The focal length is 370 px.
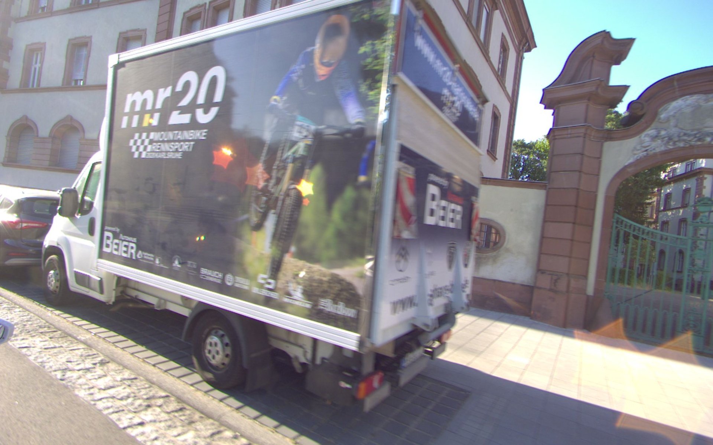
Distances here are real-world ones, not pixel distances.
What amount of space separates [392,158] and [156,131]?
256cm

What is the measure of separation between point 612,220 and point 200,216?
8282mm

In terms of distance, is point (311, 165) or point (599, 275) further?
point (599, 275)

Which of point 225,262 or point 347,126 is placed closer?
point 347,126

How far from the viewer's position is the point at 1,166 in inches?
832

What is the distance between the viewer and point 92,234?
14.5 ft

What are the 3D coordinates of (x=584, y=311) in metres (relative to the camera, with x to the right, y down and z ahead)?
(4.80, 1.61, 7.77)

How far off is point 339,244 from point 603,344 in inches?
260

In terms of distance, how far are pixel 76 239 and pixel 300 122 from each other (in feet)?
12.9

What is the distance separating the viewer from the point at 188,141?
325 cm

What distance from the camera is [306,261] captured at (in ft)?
8.41

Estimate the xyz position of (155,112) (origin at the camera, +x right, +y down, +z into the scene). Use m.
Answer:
(-1.98, -1.13, 3.57)

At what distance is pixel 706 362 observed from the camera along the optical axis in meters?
6.46

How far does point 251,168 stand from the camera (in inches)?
113

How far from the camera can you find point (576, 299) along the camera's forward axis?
7813 mm

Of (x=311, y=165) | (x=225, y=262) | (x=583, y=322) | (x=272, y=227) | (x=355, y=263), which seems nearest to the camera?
(x=355, y=263)

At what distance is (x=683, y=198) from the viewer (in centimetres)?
4964

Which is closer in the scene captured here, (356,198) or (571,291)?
(356,198)

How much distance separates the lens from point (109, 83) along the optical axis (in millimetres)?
4042

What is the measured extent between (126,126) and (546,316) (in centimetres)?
814

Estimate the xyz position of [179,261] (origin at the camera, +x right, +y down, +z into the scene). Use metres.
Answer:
(-1.60, 0.25, 3.30)

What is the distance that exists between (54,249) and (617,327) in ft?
38.1

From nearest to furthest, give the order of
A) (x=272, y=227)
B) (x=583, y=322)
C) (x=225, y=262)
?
(x=272, y=227) → (x=225, y=262) → (x=583, y=322)
